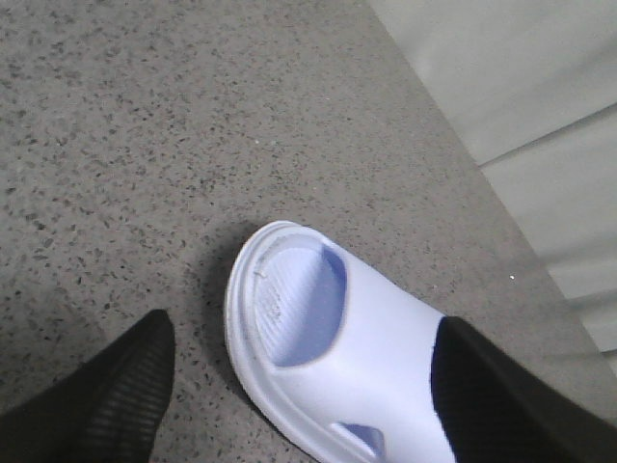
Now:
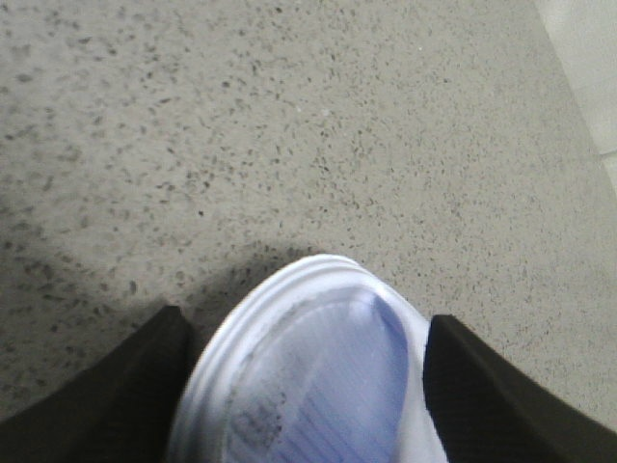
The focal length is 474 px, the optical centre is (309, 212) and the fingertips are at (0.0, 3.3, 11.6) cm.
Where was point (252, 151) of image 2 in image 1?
[233, 167]
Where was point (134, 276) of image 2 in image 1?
[183, 237]
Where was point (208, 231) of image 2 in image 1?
[218, 214]
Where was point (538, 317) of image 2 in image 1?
[443, 280]
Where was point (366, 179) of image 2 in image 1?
[306, 184]
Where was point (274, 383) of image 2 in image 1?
[272, 289]
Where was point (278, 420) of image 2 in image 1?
[278, 308]
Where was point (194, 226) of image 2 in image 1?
[209, 210]
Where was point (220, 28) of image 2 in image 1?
[204, 97]
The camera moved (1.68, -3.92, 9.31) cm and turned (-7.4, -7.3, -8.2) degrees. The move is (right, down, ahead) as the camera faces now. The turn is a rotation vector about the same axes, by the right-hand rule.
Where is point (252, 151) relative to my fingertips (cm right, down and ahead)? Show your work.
Same point in image 1: (233, 167)
Lens distortion: small
With the camera's turn undone = (233, 167) rotated by (7.4, 7.3, 8.2) degrees = (305, 99)
Disparity in x = 305 - 252 = 53 px
Pixels from centre = 305 - 309 = -4 px
Depth = (focal length * move right - pixels from centre * move ahead) / disparity = (474 * 1.68 - (-4) * 9.31) / 53 = (796.32 - (-37.24)) / 53 = 833.56 / 53 = 15.7 cm
Right of the camera = (x - centre x) * depth / focal length = (252 - 309) * 15.7 / 474 = -1.9 cm
Down from the camera = (y - centre y) * depth / focal length = (151 - 212) * 15.7 / 474 = -2.0 cm
Offset = (right, down, depth) - fingertips = (-1.9, -2.0, 15.7) - (0.0, 3.3, 11.6) = (-1.9, -5.3, 4.1) cm
If I closed now, would that point be between the fingertips? no
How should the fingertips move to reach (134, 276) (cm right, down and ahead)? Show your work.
Same point in image 1: (183, 237)
Lens distortion: small
With the camera's turn undone = (183, 237) rotated by (7.4, 7.3, 8.2) degrees = (248, 162)
Disparity in x = 248 - 134 = 114 px
Pixels from centre = 248 - 309 = -61 px
Depth = (focal length * move right - pixels from centre * move ahead) / disparity = (474 * 1.68 - (-61) * 9.31) / 114 = (796.32 - (-567.91)) / 114 = 1364.23 / 114 = 12.0 cm
Right of the camera = (x - centre x) * depth / focal length = (134 - 309) * 12.0 / 474 = -4.4 cm
Down from the camera = (y - centre y) * depth / focal length = (276 - 212) * 12.0 / 474 = 1.6 cm
Offset = (right, down, depth) - fingertips = (-4.4, 1.6, 12.0) - (0.0, 3.3, 11.6) = (-4.4, -1.7, 0.4) cm
If I closed now, would that point be between the fingertips? maybe
